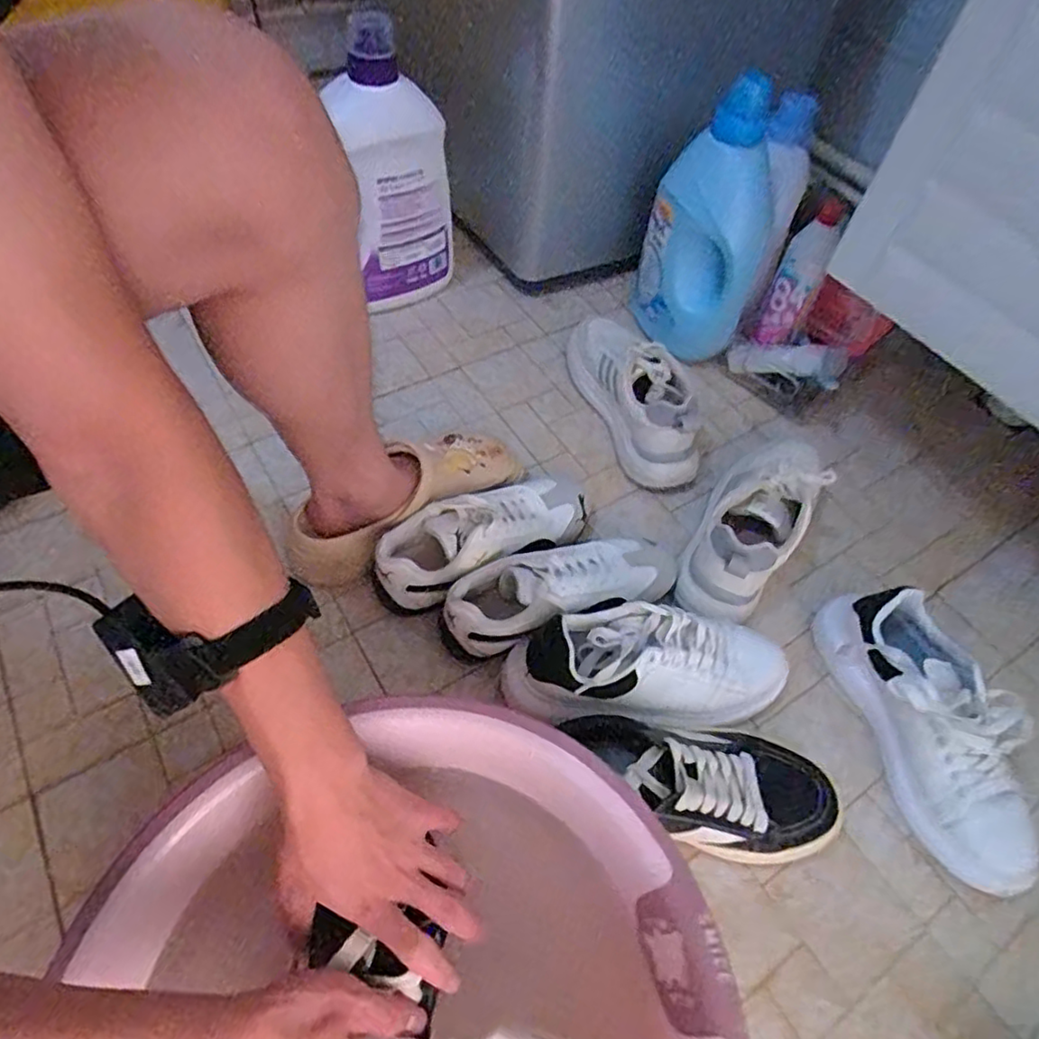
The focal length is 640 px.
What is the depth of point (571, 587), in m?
0.617
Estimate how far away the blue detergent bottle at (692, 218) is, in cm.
80.7
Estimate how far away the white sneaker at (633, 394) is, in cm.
81.5
